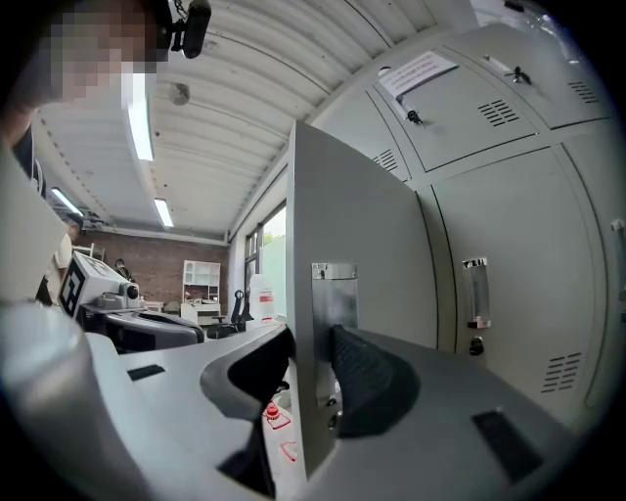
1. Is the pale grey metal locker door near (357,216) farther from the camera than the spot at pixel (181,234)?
no
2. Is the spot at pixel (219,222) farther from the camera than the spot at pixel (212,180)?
yes
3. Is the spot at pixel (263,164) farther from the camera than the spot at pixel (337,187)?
yes
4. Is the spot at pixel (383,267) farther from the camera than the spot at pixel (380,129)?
no
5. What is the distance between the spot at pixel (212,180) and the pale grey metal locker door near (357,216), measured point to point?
268.3 cm
